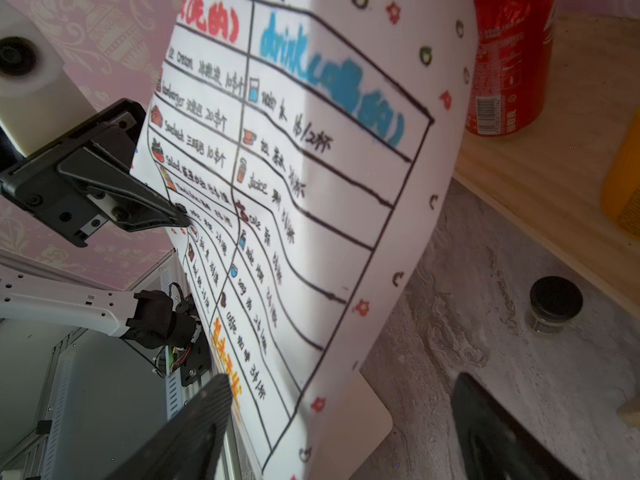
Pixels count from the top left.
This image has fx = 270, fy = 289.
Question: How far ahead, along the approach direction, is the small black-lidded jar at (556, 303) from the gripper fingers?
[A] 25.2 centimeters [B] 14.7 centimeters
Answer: [B] 14.7 centimeters

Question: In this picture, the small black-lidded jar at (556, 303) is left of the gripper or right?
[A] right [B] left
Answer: [A] right

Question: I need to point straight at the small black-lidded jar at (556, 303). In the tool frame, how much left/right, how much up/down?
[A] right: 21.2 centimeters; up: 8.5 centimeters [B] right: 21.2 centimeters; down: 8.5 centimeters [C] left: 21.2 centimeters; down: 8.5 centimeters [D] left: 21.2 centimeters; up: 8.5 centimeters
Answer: [B] right: 21.2 centimeters; down: 8.5 centimeters

